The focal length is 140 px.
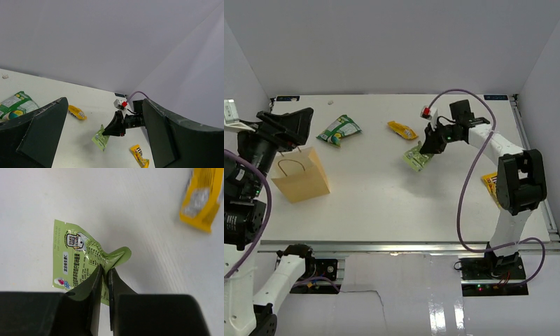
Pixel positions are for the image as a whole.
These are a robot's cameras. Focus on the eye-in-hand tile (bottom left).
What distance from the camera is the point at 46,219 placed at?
0.286 meters

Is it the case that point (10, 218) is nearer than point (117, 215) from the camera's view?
No

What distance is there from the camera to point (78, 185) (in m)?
0.268

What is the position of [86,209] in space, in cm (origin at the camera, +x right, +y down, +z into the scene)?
(-4.9, -8.6, 26.1)

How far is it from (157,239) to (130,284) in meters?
0.088

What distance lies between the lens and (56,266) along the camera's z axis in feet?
0.567

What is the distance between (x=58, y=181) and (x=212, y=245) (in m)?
0.305

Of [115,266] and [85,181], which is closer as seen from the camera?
[115,266]

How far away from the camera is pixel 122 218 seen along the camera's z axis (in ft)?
0.790

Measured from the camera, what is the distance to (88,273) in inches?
6.23

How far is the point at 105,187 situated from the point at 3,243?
0.267m

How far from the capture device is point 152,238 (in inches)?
8.89

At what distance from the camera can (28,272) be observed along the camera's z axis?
293mm

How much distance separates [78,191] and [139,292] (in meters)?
0.220

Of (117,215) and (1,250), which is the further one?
(1,250)

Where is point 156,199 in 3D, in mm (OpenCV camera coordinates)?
(74, -90, 226)

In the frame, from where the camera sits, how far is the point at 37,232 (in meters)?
0.290
